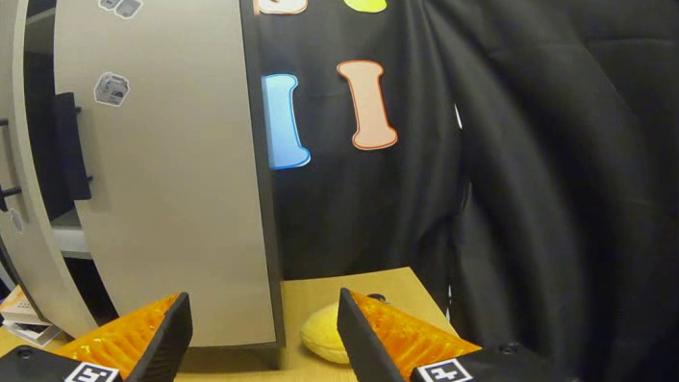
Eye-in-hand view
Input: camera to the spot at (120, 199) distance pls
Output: 28.4 centimetres
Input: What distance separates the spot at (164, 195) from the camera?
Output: 30.4 centimetres
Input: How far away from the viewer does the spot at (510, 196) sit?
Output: 73.1 centimetres
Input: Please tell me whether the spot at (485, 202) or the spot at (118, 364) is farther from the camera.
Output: The spot at (485, 202)
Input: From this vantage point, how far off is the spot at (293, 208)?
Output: 85.0 centimetres
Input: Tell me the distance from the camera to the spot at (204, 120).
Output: 29.6 centimetres
